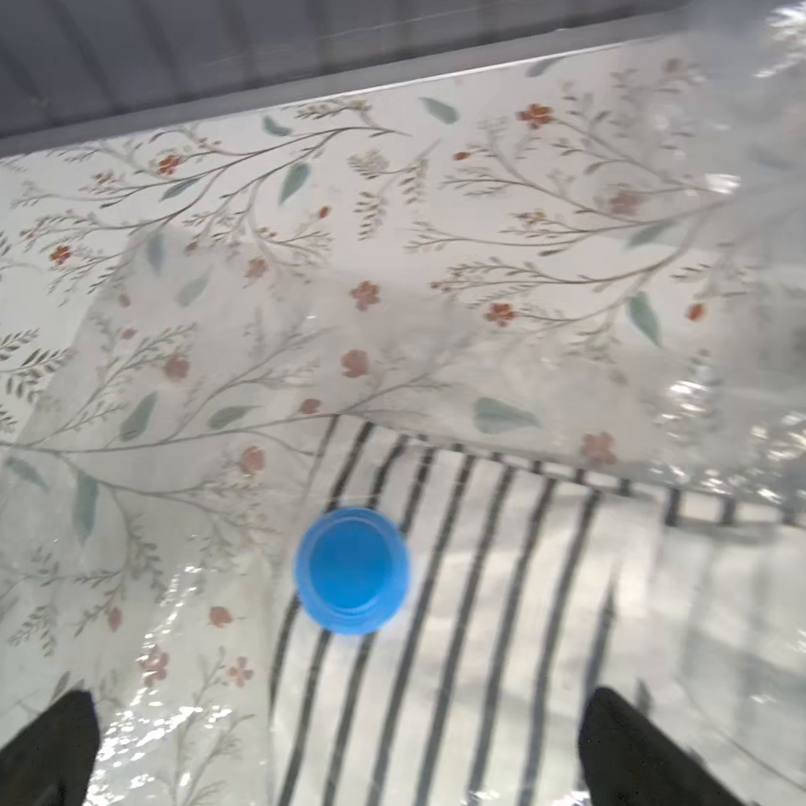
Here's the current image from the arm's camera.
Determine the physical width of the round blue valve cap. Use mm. 49 millimeters
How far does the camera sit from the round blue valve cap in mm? 210 millimeters
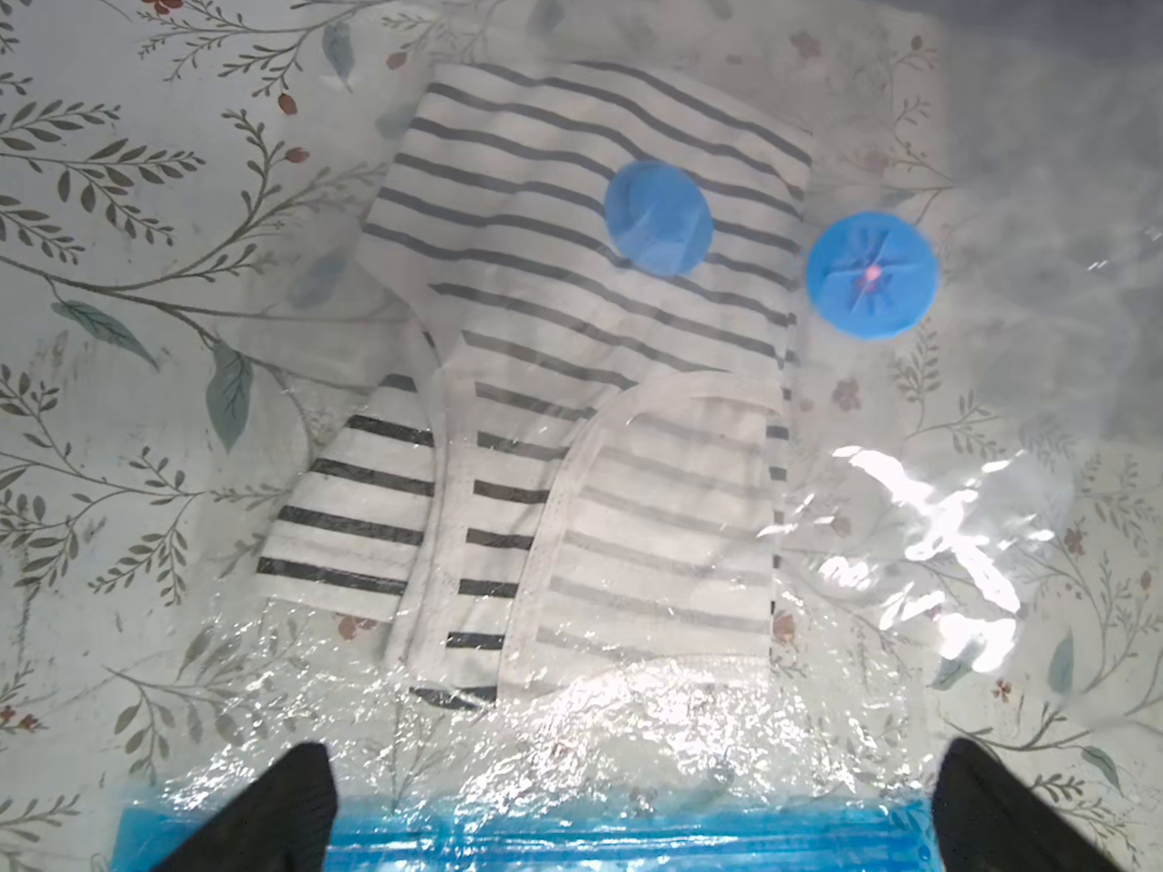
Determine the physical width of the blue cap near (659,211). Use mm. 56 millimeters
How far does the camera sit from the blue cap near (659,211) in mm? 295 millimeters
